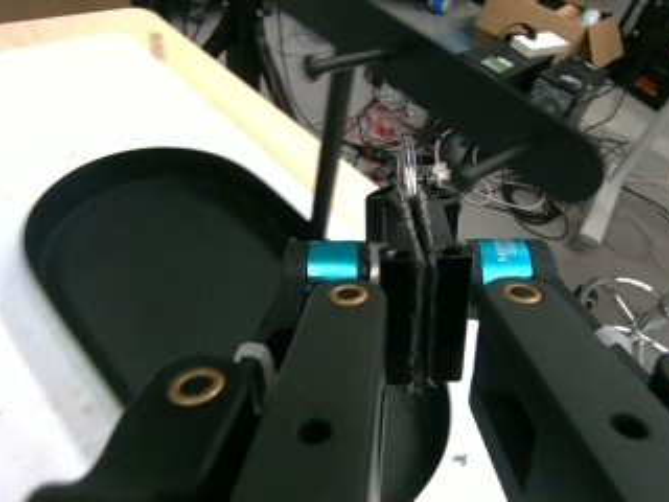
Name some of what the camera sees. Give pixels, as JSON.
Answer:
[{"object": "thin clear strip", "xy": [406, 170]}]

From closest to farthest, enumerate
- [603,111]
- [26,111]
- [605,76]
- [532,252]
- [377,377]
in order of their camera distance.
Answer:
[377,377], [532,252], [26,111], [605,76], [603,111]

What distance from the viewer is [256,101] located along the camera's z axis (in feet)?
1.553

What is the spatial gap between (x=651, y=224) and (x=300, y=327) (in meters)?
1.804

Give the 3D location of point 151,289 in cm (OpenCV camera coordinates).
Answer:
(-11.5, 2.5, 29.7)

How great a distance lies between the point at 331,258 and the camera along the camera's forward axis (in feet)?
0.312

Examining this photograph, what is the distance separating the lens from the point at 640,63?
2.107 metres

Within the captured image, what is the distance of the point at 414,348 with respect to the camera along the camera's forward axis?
0.317 feet

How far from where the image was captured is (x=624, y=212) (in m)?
1.513

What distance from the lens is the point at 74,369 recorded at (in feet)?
0.846

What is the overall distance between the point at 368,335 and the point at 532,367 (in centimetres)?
2.3

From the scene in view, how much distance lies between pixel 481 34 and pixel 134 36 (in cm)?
168.3

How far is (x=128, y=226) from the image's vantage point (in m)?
0.326

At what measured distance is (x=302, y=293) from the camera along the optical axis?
91 mm

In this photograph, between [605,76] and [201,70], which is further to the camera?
[605,76]

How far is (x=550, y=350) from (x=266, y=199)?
0.959 feet

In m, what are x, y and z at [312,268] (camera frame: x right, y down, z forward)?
(-0.004, 0.004, 0.094)

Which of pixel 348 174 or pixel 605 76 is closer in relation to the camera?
pixel 348 174
